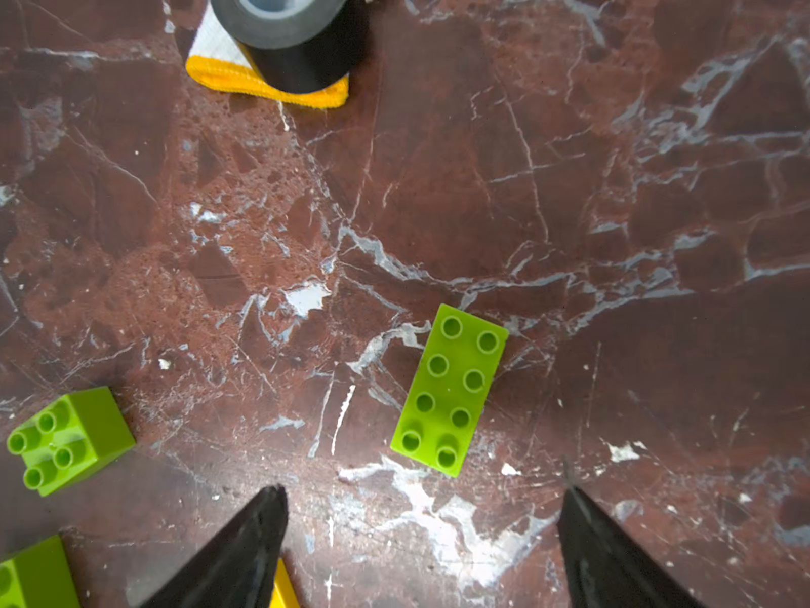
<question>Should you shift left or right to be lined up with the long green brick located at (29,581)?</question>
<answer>left</answer>
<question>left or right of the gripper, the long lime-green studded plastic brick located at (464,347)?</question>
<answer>right</answer>
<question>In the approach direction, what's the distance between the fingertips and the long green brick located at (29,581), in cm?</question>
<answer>2.2</answer>
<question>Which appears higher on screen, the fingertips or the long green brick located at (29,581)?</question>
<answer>the fingertips</answer>
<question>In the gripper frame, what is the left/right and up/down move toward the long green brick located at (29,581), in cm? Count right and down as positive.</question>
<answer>[-17.9, 8.7]</answer>
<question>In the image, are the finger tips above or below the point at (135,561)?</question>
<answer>above</answer>
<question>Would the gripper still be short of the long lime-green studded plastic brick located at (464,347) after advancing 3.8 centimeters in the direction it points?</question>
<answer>yes</answer>
